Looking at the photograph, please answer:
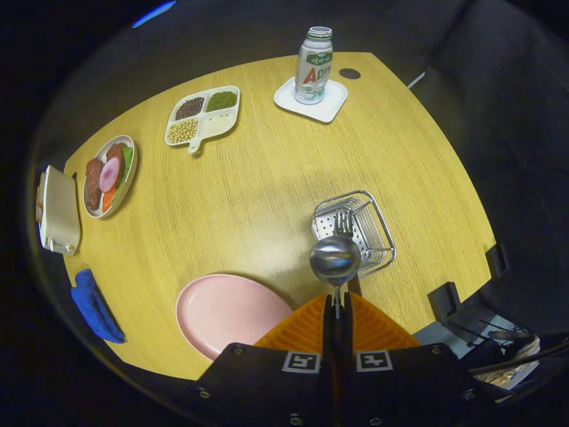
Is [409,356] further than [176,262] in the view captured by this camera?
No

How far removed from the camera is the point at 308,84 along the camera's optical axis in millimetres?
344

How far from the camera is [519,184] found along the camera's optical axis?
366mm

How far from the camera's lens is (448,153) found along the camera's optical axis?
0.36m

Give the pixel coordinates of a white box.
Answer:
[58, 209]

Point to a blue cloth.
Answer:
(92, 306)

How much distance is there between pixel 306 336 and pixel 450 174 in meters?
0.46

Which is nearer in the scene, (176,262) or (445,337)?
(176,262)

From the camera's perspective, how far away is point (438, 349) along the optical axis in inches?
1.92

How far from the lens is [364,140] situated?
376 millimetres

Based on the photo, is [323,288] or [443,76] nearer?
[323,288]

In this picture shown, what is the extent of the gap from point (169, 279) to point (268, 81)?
531mm

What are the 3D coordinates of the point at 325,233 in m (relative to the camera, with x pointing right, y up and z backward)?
(0.062, -0.035, -0.321)

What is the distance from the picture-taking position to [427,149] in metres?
0.37

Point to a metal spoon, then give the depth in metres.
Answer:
[336,260], 0.127 metres

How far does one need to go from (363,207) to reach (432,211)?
0.498 ft

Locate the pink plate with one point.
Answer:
[222,308]

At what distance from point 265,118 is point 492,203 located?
87.9 centimetres

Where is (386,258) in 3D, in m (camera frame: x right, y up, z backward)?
(0.162, -0.086, -0.308)

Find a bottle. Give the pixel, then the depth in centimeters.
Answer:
(314, 64), 28.7 centimeters

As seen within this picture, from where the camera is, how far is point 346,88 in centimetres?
42.4

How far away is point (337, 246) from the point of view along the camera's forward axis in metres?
0.13

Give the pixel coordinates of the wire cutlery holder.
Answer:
(374, 231)
